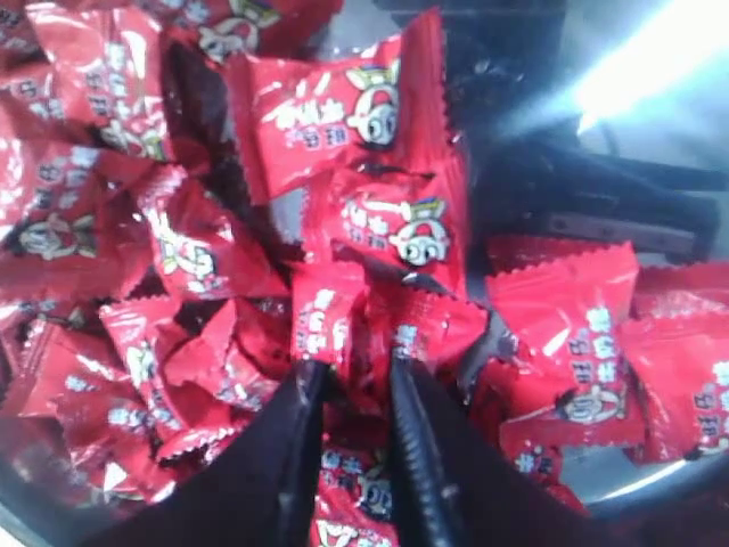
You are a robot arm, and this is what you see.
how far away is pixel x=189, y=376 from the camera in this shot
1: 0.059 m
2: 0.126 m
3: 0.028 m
2
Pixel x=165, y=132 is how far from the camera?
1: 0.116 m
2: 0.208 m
1
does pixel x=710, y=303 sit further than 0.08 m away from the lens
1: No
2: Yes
2
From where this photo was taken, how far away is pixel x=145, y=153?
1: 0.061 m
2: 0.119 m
2
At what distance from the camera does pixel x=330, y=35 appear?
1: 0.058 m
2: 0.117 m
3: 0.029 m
2
